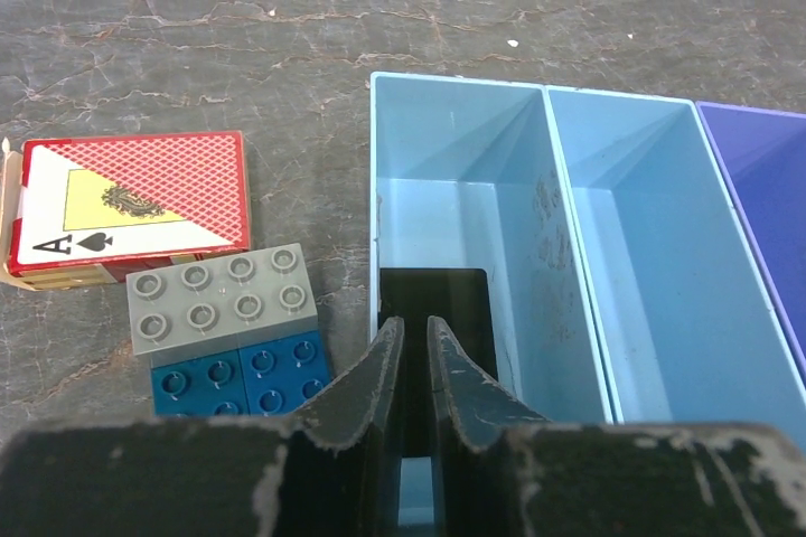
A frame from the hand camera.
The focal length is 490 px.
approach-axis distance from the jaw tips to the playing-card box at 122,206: 71 mm
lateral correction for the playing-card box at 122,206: 125 mm to the left
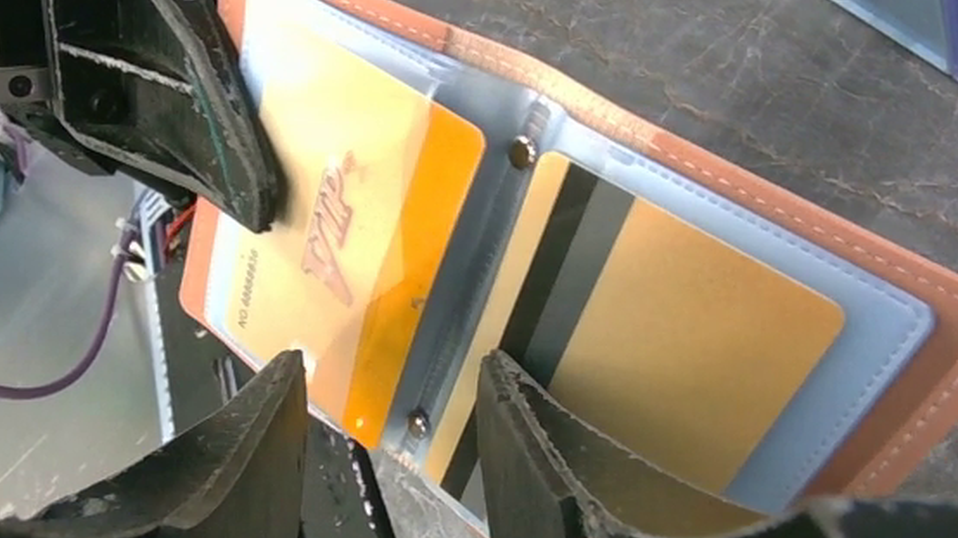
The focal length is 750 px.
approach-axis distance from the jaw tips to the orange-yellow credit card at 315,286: 22 mm
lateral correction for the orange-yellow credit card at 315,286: 17 mm to the left
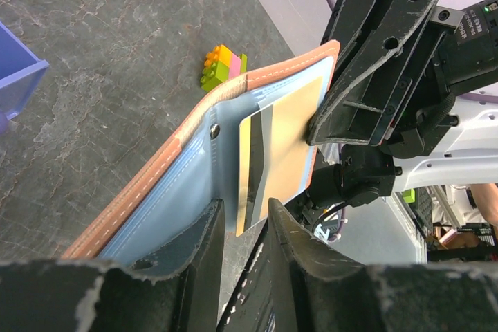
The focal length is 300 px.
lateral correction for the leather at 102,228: 43 mm to the left
